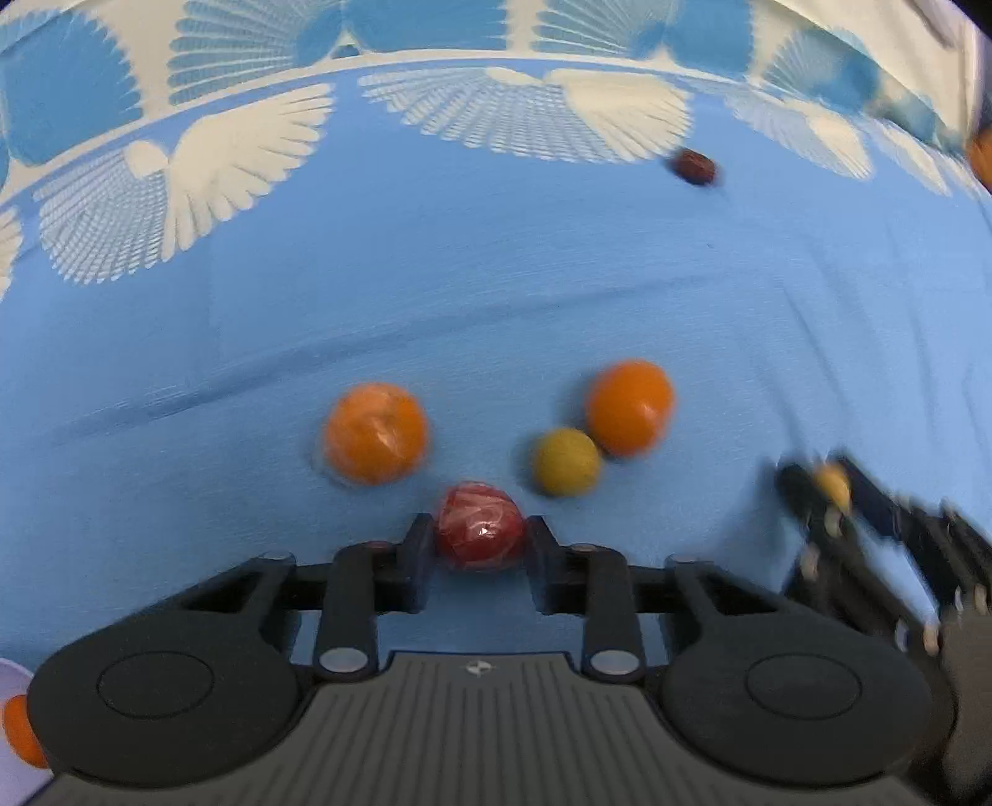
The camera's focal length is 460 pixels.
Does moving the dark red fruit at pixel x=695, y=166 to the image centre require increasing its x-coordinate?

no

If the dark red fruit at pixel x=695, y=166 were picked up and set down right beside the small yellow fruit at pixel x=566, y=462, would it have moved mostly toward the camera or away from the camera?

toward the camera

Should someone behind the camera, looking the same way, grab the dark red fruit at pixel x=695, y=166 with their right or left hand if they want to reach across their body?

left

